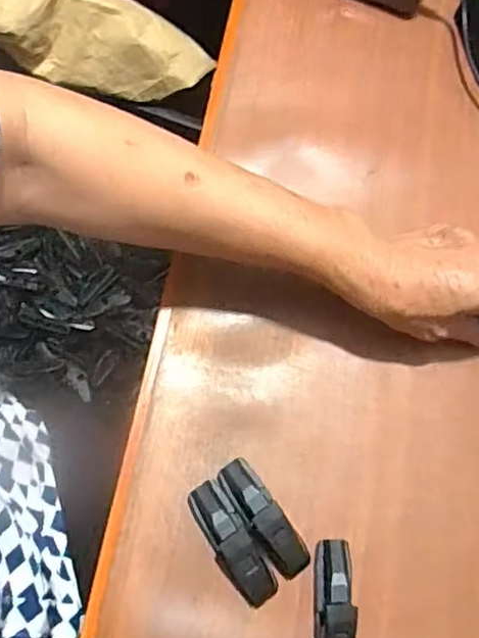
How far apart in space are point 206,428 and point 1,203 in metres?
0.186

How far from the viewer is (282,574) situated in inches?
14.75

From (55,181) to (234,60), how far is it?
235mm

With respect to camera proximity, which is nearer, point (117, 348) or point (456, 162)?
point (456, 162)

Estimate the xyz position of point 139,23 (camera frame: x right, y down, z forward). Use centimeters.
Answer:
(-12.3, -36.3, 71.6)

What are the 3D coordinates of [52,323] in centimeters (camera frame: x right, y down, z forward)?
(-27.7, 0.5, 90.0)

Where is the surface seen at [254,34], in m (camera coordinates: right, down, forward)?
(0.013, -0.240, 0.489)

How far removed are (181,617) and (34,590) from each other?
0.101 meters

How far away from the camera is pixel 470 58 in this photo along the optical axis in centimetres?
49.3

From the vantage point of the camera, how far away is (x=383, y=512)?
1.252 ft

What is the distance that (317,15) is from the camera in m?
0.491

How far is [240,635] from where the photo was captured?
0.364 meters

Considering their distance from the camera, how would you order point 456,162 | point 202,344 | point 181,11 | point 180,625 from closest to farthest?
point 180,625, point 202,344, point 456,162, point 181,11

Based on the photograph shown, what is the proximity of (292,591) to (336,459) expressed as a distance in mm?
82

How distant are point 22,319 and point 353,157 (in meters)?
0.614

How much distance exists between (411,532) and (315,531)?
0.201 feet

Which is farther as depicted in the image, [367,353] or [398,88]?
[398,88]

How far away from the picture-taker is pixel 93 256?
916 millimetres

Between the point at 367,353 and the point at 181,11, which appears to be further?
the point at 181,11

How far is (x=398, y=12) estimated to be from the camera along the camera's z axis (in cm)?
50.8

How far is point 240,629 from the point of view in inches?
14.36

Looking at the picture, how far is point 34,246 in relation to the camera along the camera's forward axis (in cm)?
93.0

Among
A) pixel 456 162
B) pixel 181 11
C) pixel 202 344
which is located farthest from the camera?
pixel 181 11
